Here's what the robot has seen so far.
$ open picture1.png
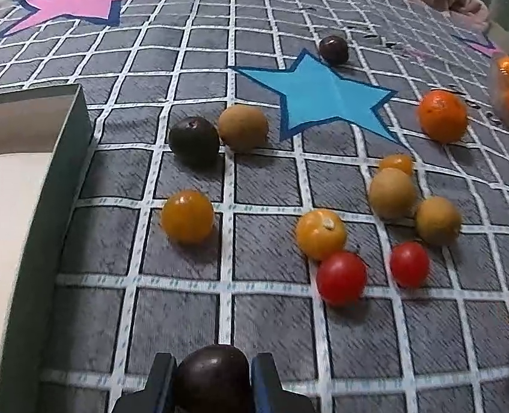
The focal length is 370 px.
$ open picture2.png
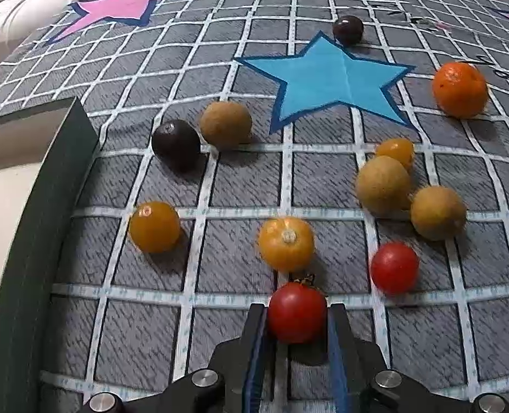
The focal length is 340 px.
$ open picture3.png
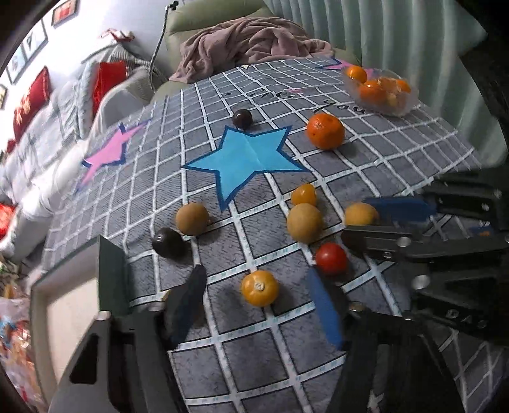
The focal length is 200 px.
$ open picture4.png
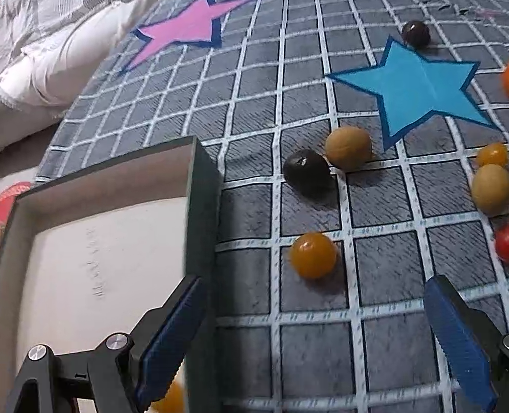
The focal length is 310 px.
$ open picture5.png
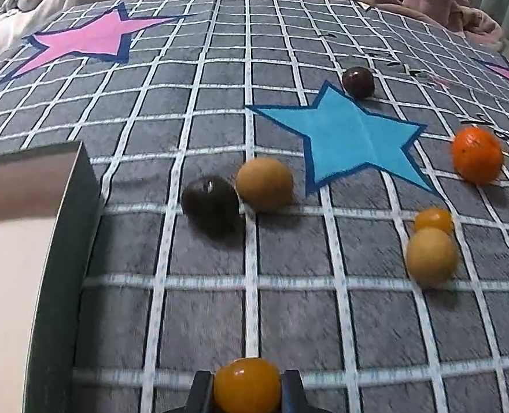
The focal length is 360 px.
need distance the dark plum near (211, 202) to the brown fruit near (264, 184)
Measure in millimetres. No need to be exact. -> 27
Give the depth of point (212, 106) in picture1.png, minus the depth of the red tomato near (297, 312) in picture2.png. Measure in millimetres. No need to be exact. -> 120
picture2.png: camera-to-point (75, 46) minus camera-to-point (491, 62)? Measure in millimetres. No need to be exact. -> 59
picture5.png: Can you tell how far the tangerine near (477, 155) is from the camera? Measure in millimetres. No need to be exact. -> 196
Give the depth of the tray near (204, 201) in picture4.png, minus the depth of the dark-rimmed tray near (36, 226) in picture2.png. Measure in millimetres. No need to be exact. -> 42
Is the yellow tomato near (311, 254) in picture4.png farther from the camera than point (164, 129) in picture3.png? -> No.
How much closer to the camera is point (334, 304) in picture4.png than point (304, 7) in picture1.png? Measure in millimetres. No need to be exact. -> 255
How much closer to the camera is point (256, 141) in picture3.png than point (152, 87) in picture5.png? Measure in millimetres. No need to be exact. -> 49
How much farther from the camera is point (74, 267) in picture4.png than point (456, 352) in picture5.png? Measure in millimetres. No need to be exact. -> 73
